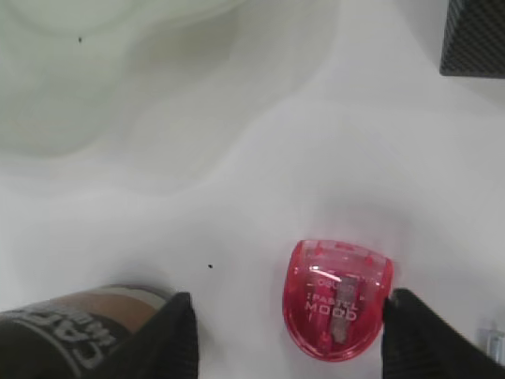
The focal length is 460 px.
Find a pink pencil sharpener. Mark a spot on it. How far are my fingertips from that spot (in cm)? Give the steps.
Where the fingertips would meet: at (287, 304), depth ~ 12.1 cm
Pink pencil sharpener: at (337, 298), depth ~ 15.5 cm
Forward = object depth - fingertip depth = 15.5 - 12.1 = 3.4 cm
Right of the fingertips ~ 1.7 cm
Down from the fingertips ~ 0.5 cm
Total distance = sqrt(forward**2 + right**2 + down**2) = sqrt(3.4**2 + 1.7**2 + 0.5**2) = 3.8 cm
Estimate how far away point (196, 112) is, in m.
0.191
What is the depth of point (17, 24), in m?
0.211
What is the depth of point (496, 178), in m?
0.165
